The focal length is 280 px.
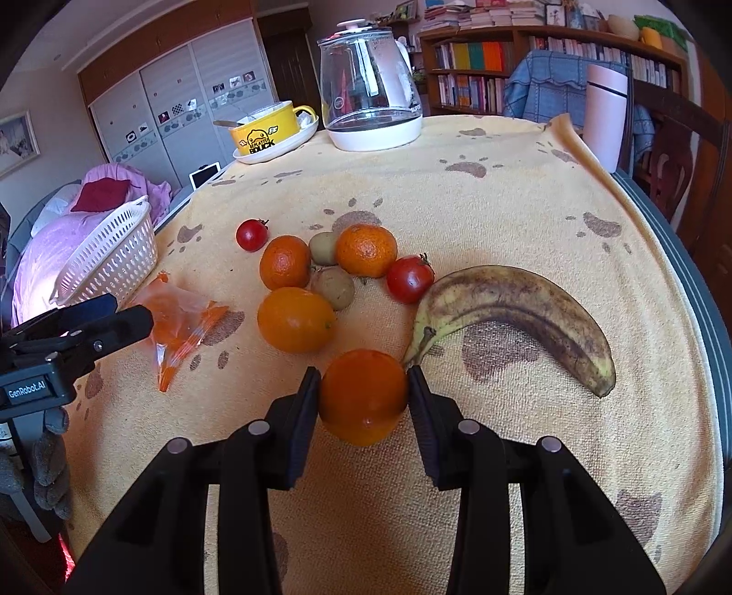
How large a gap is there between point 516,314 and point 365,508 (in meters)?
0.118

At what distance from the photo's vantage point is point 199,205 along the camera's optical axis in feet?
1.166

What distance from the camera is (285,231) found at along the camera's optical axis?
254mm

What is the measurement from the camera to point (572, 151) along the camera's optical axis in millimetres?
278

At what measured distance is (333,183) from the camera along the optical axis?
0.962 feet

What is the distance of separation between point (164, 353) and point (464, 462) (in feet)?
0.607

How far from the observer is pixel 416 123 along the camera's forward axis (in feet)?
1.135

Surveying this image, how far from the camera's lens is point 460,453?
0.068 meters

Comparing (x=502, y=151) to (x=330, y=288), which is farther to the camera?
(x=502, y=151)

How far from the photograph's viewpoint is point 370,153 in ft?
1.173

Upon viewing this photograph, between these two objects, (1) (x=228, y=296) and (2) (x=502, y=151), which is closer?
(1) (x=228, y=296)

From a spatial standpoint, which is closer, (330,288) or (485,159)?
(330,288)

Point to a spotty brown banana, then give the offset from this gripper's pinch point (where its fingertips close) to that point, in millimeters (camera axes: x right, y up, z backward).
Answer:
[517, 311], offset (78, 31, 0)

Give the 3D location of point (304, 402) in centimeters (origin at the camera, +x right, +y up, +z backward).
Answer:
(-2.1, -3.5, -9.4)

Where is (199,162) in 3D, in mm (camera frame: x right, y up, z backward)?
(-2085, 1760, -2812)

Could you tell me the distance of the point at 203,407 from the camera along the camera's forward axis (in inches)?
5.69

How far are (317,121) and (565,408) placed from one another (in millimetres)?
550

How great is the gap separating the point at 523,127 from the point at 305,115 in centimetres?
40.6
